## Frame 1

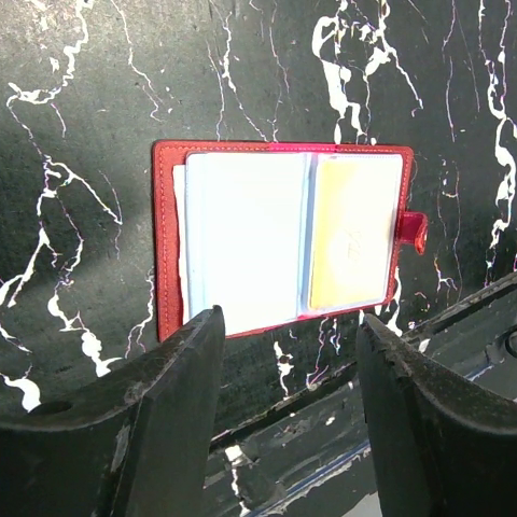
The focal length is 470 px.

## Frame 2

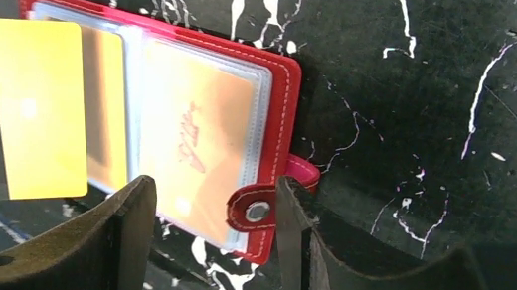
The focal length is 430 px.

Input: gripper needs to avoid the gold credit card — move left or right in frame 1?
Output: left
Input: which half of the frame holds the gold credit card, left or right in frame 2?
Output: left
